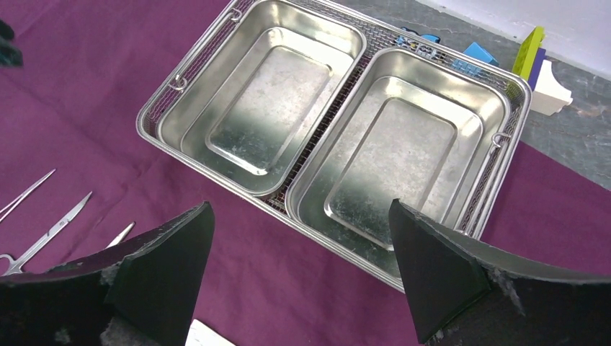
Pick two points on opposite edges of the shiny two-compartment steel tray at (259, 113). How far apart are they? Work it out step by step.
Physical size ≈ 34.7 cm
Edges: (204, 34), (492, 203)
Apparent size = √((492 − 204)² + (203 − 34)²) = 334 px
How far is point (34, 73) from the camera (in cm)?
43.7
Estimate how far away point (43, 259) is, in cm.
34.4
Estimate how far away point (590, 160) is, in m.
0.36
